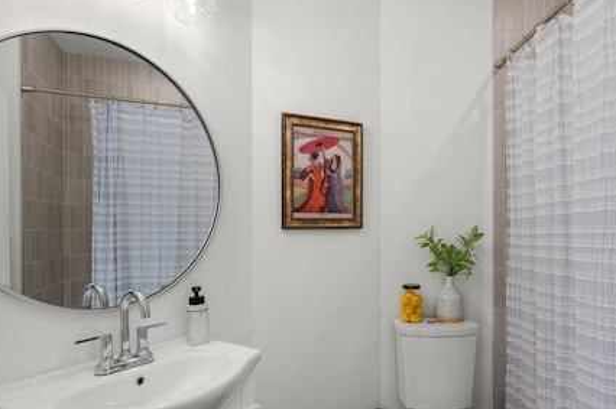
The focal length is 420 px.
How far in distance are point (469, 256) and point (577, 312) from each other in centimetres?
63

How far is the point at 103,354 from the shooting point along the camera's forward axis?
1.27 m

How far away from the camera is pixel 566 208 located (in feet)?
4.66

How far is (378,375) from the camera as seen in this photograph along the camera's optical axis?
1.99m

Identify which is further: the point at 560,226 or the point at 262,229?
the point at 262,229

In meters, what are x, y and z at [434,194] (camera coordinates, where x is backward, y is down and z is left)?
(-2.04, -0.05, -0.63)

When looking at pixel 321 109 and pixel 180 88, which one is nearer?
pixel 180 88

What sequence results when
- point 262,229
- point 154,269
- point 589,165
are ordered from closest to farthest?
1. point 589,165
2. point 154,269
3. point 262,229

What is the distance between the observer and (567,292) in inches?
54.8

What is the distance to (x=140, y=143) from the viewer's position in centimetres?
153

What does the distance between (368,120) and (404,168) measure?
293mm

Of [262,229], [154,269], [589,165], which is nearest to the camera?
[589,165]

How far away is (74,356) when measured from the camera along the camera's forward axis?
4.33 ft

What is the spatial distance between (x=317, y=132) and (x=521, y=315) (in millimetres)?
1208

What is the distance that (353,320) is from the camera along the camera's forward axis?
195 cm

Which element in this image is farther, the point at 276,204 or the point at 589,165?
the point at 276,204

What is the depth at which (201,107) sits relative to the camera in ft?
5.53

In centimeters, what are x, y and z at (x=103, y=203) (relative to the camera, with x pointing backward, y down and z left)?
(-144, 0, 67)

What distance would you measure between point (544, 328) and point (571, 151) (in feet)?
2.21

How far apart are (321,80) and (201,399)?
1.43 m

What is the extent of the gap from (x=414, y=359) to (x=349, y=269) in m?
0.50

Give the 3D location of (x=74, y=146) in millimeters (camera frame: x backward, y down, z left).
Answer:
(-1394, -178, 736)

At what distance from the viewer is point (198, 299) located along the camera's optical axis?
1.52 metres
